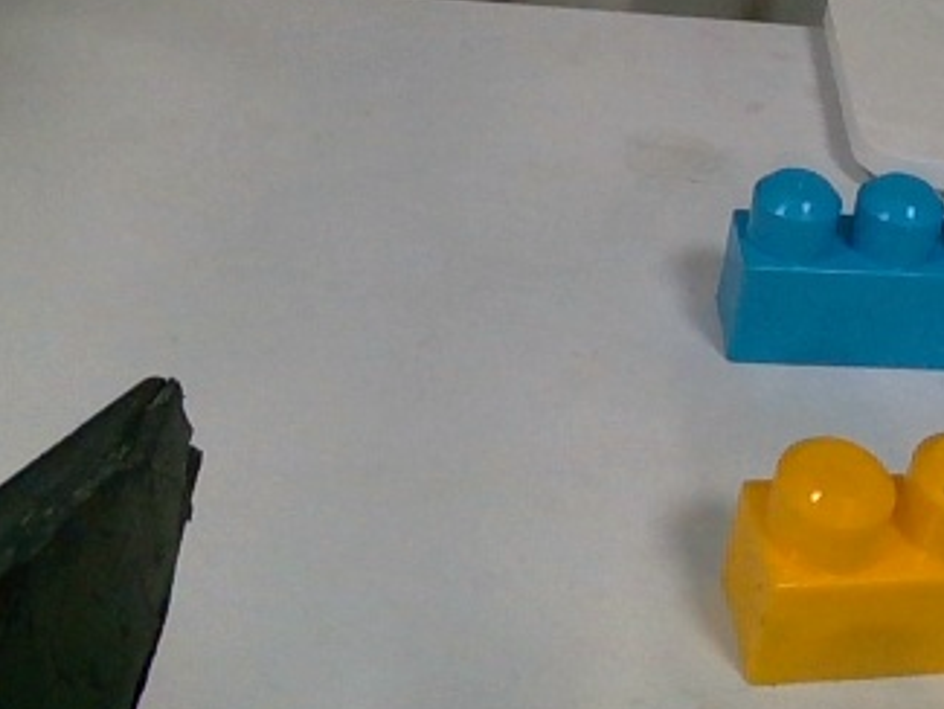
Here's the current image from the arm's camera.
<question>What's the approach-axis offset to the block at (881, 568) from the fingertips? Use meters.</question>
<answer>Looks like 0.104 m.</answer>
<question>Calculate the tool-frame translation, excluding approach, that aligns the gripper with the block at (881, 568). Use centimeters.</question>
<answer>Move 6.4 cm to the right and 13.1 cm down.</answer>
